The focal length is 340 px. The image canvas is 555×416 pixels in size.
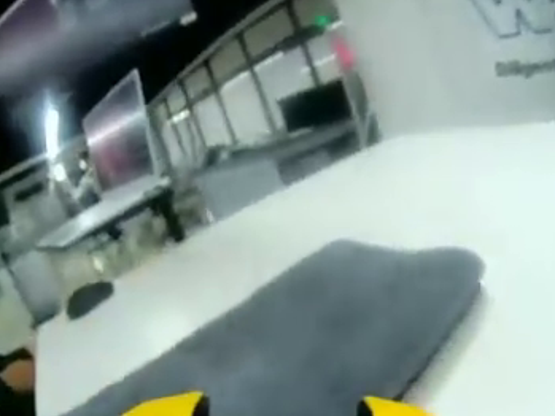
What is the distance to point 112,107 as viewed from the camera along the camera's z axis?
694 mm

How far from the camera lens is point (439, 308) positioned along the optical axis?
0.626 ft

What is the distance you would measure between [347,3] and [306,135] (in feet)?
4.093

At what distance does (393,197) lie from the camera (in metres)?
0.521

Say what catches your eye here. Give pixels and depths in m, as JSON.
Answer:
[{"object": "grey towel", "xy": [299, 337], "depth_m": 0.218}]

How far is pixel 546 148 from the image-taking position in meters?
0.511

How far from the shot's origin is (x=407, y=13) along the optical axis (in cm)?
214.3

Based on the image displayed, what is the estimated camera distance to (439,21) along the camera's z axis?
212.3cm

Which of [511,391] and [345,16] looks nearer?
[511,391]

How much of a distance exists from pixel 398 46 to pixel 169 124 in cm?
437.7

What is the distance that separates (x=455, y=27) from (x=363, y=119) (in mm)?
1132

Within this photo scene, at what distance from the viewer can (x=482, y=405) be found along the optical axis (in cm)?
13.4

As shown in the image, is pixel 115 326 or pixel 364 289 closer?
pixel 364 289

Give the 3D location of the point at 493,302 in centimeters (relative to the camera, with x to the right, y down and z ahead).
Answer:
(16.4, 6.6, 20.9)

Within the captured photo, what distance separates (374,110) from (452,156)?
7.161 ft

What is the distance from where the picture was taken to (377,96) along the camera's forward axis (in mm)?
2602

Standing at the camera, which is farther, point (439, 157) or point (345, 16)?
point (345, 16)

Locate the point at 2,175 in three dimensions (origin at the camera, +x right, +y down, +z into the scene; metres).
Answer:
(-4.033, -0.626, 3.738)
